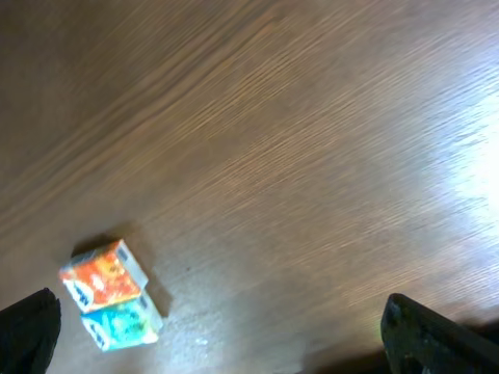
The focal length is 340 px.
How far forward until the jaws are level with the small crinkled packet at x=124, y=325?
18 centimetres
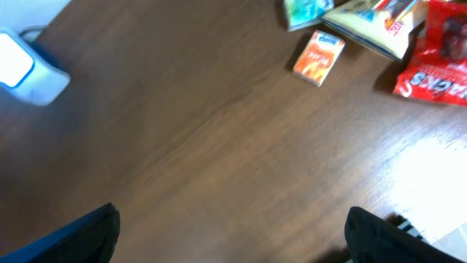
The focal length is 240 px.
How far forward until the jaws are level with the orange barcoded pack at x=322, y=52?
33 centimetres
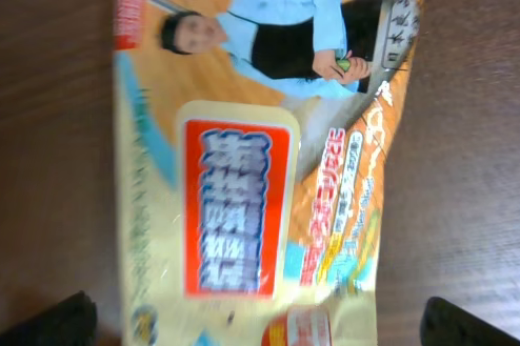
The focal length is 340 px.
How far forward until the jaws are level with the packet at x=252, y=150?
7 centimetres
